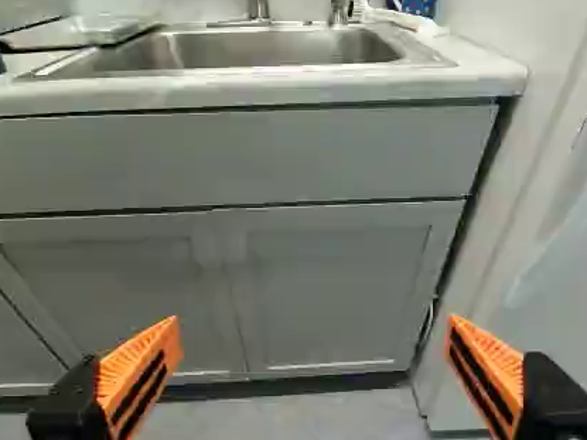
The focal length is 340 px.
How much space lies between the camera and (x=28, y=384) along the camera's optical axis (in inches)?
30.75

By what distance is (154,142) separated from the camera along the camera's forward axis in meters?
0.493

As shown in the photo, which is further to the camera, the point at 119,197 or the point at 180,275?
the point at 180,275

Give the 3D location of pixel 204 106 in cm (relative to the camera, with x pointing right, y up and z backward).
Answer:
(-11.8, 14.9, -47.1)

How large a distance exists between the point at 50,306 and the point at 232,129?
1.652ft

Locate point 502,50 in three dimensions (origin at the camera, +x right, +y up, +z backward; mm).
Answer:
(317, 255, -512)

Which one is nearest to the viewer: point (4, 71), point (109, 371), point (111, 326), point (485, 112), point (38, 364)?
point (109, 371)

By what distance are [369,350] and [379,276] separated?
9.60 inches

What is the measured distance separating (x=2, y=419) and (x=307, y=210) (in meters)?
0.960

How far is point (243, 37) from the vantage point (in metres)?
0.809

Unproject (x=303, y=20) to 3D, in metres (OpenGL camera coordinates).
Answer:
(0.027, 0.501, -0.895)

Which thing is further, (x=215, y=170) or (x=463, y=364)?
(x=215, y=170)

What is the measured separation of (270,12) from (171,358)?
0.927 metres

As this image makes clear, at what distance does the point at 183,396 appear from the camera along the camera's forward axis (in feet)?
2.787

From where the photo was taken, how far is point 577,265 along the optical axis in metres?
0.429

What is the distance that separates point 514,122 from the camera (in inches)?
18.75

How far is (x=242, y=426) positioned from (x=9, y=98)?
774mm

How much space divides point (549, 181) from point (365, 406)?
2.209 ft

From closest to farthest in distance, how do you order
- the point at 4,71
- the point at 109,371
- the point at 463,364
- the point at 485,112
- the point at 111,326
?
the point at 109,371 < the point at 463,364 < the point at 485,112 < the point at 4,71 < the point at 111,326

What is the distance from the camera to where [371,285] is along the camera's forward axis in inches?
25.76

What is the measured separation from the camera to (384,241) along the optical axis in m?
0.595

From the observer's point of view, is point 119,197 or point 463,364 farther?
point 119,197

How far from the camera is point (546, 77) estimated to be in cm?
41.4
